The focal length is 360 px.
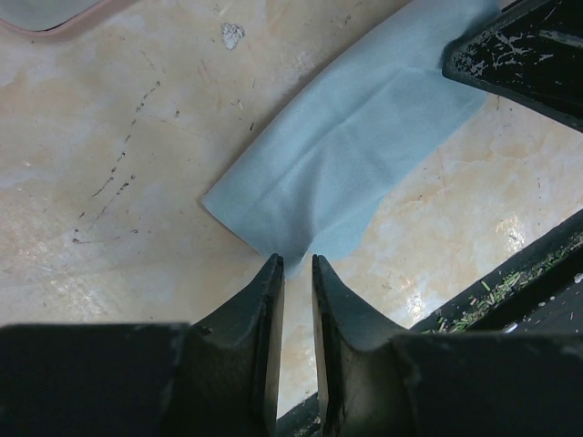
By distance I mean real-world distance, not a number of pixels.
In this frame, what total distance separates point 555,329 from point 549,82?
17.4 cm

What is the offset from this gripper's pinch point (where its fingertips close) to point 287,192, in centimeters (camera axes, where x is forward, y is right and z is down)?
(0.1, -0.5, -3.0)

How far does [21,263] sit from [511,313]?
256 mm

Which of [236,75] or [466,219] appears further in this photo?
[466,219]

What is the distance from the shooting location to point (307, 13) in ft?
0.46

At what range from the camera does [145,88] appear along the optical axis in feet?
0.42

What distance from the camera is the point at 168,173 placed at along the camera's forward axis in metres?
0.14

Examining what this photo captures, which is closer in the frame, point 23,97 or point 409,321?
point 23,97

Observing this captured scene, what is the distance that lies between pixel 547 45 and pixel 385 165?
0.228 ft

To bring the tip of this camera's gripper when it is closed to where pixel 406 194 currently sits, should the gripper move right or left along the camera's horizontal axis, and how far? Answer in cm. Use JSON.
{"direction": "right", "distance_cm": 5.2}

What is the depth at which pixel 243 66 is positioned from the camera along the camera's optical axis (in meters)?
0.14

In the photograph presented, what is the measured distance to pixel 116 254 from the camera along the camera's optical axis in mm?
139

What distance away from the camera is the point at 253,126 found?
5.63 inches

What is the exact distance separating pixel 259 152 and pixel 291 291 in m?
0.07

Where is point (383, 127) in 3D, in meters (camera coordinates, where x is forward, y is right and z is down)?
(0.155, 0.038, -0.040)

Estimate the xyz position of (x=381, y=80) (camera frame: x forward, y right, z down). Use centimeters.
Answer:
(14.9, 3.6, -5.8)

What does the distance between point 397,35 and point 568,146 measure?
0.411 feet

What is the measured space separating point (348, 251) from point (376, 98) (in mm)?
69

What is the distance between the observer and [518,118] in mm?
180

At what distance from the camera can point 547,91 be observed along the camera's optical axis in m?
0.12

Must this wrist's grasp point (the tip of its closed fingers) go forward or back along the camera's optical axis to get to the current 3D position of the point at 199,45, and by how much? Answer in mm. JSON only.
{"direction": "back", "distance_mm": 19}

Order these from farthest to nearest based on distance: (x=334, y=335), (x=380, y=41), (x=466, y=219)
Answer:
1. (x=466, y=219)
2. (x=380, y=41)
3. (x=334, y=335)

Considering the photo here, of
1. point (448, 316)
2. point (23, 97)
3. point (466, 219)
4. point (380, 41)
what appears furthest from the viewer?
point (448, 316)

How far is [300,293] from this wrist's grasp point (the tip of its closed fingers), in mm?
24

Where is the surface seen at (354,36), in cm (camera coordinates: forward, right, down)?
(14.6, 2.4, -7.6)

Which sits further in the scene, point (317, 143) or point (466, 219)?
point (466, 219)

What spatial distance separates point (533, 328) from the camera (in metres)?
0.22
